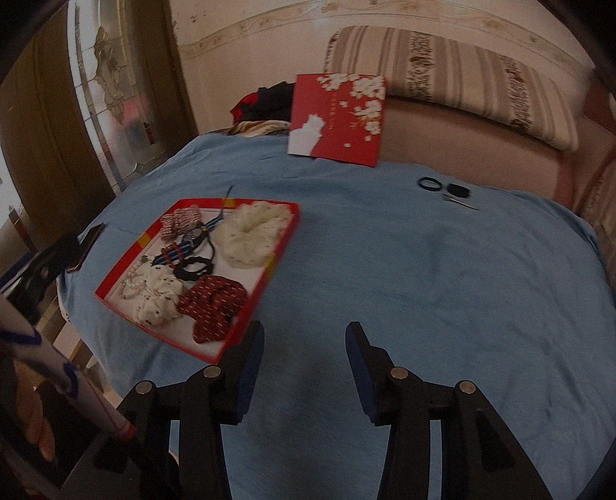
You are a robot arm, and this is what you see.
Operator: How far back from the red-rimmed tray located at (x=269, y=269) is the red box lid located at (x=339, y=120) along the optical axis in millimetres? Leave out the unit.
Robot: 188
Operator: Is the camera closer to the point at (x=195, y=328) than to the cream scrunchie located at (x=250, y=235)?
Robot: yes
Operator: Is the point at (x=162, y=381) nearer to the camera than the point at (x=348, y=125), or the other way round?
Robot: point at (x=162, y=381)
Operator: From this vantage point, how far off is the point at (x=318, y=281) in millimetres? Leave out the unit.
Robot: 293
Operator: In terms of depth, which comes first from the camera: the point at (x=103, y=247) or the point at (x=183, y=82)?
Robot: point at (x=103, y=247)
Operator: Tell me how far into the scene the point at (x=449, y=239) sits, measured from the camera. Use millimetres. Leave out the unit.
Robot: 315
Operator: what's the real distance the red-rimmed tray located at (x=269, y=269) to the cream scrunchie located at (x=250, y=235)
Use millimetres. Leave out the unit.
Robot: 58
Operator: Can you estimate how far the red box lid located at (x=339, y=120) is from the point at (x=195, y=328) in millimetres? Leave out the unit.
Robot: 527
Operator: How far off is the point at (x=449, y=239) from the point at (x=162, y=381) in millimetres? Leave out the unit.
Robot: 433
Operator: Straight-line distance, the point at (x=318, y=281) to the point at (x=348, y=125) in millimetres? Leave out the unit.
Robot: 406
